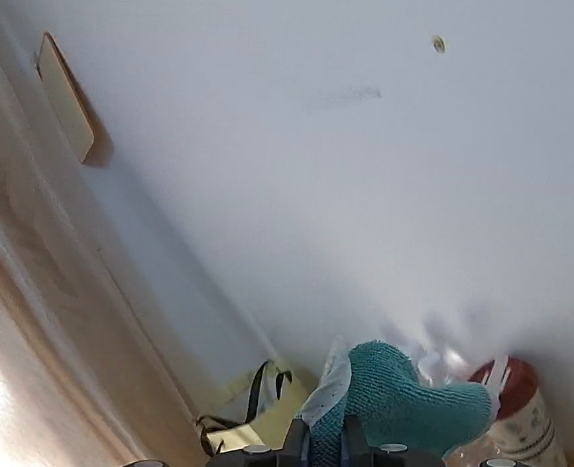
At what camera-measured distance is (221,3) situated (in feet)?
1.830

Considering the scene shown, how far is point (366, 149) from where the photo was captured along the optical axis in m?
0.534

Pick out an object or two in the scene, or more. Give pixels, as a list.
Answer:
- towel [400,399]

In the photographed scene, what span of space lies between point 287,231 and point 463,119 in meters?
0.367

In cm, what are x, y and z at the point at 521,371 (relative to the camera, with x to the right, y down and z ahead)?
(25.5, 14.4, 47.9)

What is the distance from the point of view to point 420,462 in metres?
0.088

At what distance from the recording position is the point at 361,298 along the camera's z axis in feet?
2.294

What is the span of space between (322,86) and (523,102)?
0.224 m

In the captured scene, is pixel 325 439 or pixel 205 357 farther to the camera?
pixel 205 357

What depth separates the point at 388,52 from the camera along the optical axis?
1.444ft

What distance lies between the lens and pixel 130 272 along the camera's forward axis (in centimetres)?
114.6

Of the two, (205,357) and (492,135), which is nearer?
(492,135)

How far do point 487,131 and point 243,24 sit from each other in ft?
1.018

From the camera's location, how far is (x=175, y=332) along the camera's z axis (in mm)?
1136

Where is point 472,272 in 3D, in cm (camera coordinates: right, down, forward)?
(20.4, 4.0, 51.8)

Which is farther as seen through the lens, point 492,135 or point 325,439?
point 492,135

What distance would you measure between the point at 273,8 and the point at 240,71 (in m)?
0.116

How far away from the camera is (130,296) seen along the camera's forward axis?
1138 mm
